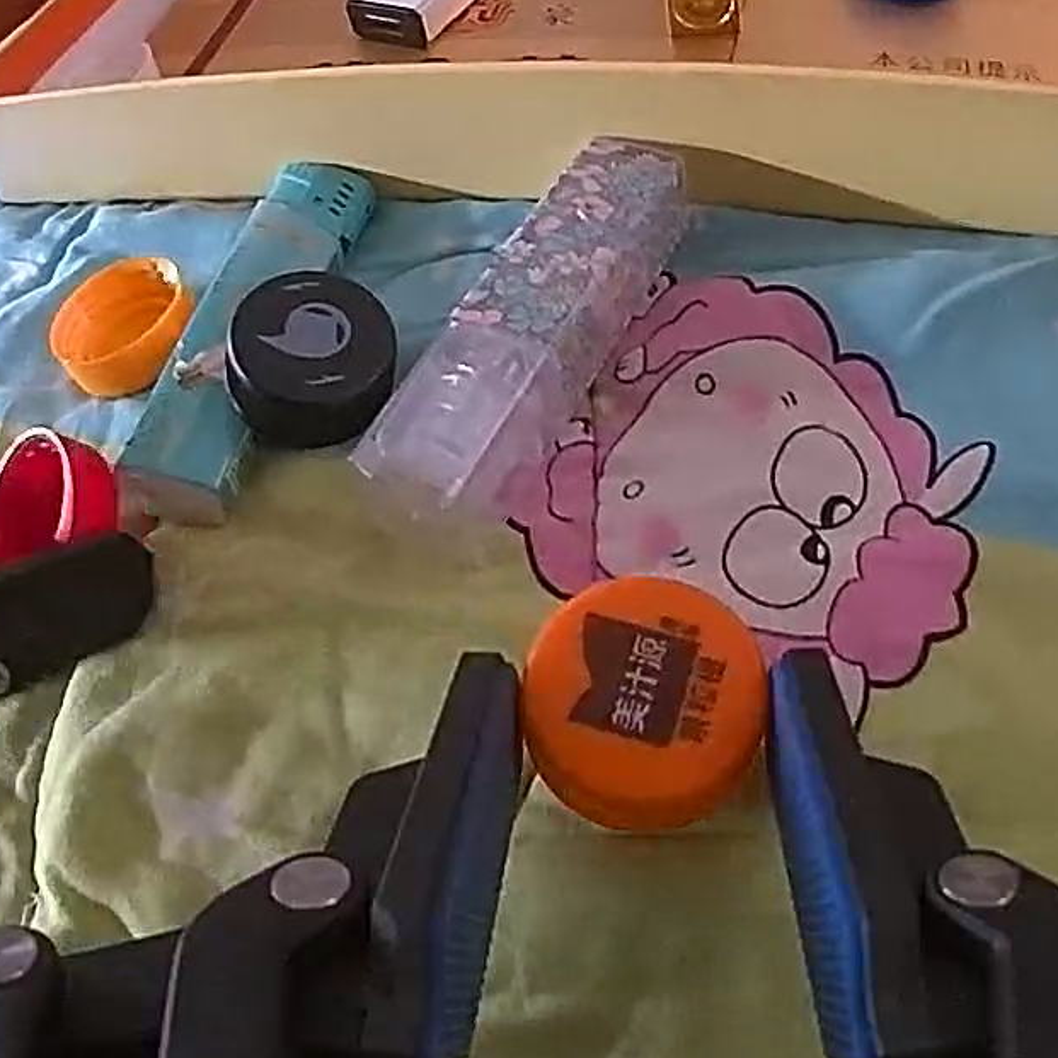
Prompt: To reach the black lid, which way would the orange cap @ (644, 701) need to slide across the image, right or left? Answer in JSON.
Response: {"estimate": "left"}

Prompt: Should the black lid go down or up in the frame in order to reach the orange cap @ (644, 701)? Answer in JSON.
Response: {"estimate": "down"}

